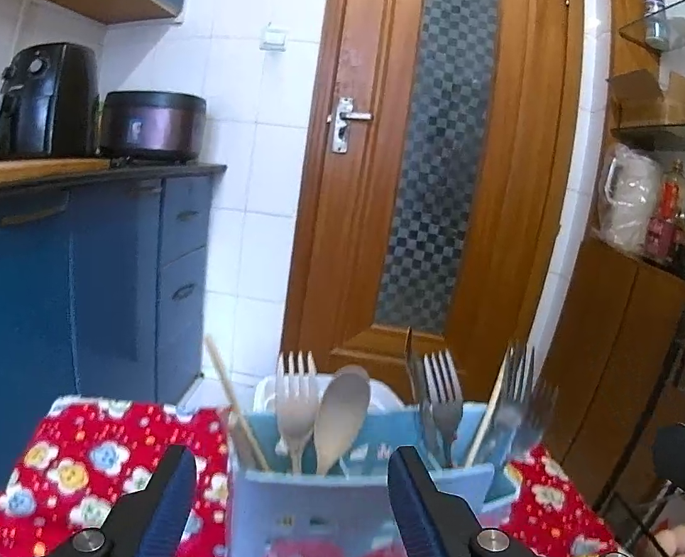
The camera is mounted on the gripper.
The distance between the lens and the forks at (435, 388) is 28 centimetres.
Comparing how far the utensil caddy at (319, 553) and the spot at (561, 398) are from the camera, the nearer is the utensil caddy at (319, 553).
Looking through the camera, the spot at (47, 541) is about 23 centimetres away.
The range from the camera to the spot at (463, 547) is 7 centimetres.
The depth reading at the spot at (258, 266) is 147 centimetres.
